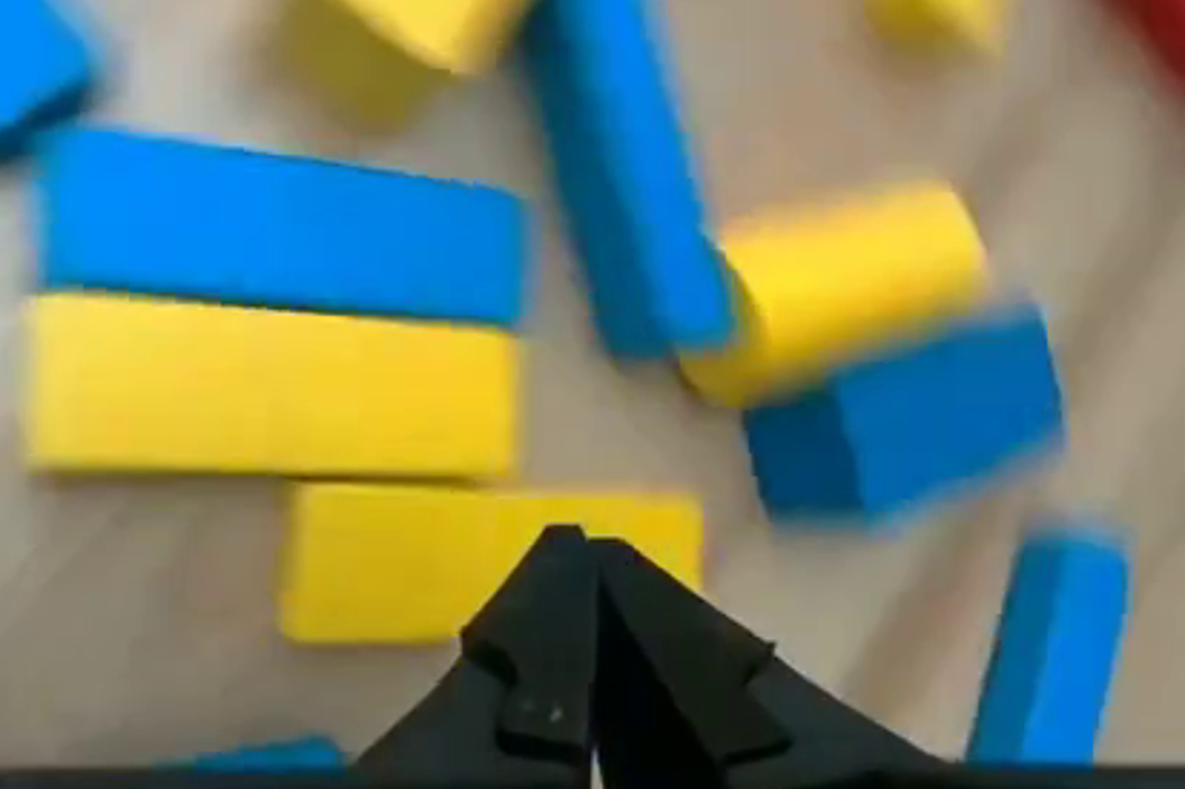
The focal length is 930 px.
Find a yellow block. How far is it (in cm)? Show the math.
Position in the image: (173, 385)
Edges: (25, 380), (516, 389)
Span in pixels = √((516 - 25)² + (389 - 380)²) = 491 px
Real span ≈ 7.6 cm
Distance = focal length · real span / span in pixels = 930 · 7.6 / 491 = 14.4 cm
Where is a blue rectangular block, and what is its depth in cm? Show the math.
Position in the image: (1065, 595)
Edges: (998, 637), (1112, 664)
Span in pixels = √((1112 - 998)² + (664 - 637)²) = 117 px
Real span ≈ 2.8 cm
Distance = focal length · real span / span in pixels = 930 · 2.8 / 117 = 22.3 cm
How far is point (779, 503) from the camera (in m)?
0.195
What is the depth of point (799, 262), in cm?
17.2
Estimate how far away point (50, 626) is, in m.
0.144
